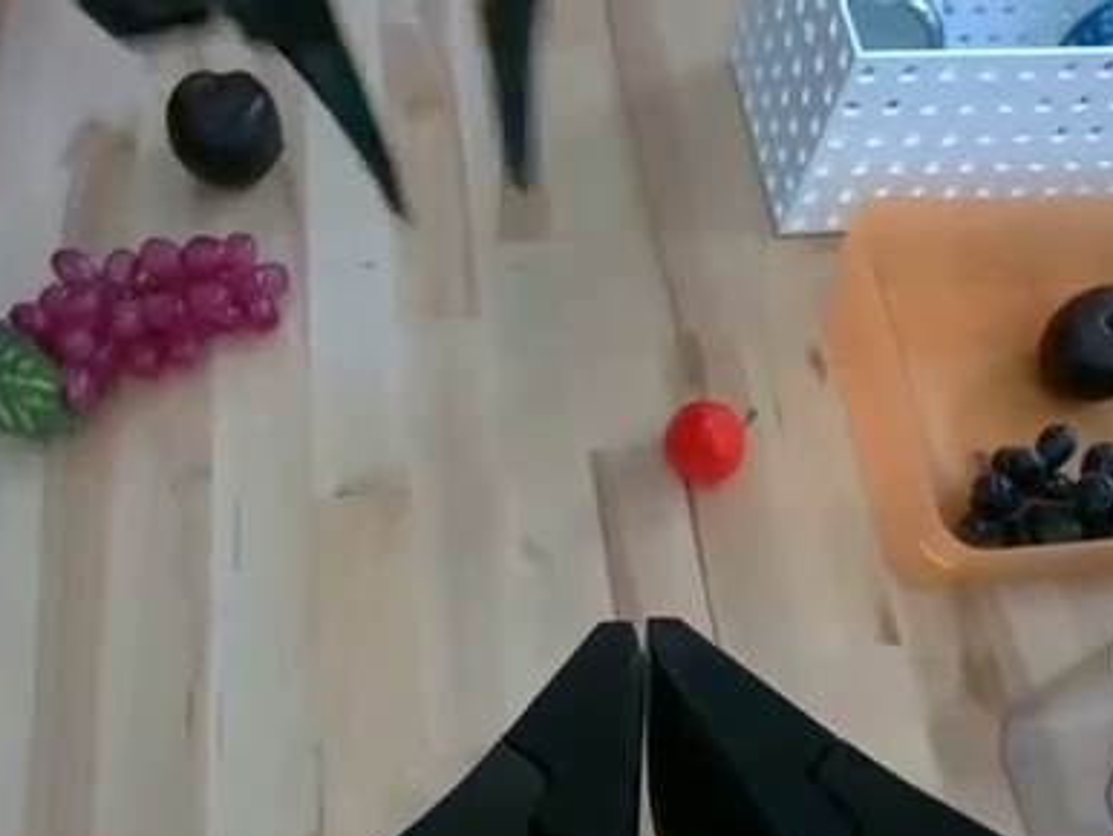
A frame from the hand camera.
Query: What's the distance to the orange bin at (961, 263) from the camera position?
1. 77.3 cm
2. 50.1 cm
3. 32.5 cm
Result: 2
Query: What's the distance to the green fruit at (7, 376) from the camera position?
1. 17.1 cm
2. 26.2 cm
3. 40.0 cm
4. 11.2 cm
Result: 3
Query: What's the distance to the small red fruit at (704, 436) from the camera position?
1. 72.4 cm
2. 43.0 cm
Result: 2
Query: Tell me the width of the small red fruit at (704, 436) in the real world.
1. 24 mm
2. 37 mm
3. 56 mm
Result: 2
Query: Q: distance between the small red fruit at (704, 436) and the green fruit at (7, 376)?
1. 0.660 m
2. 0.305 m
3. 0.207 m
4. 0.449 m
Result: 2
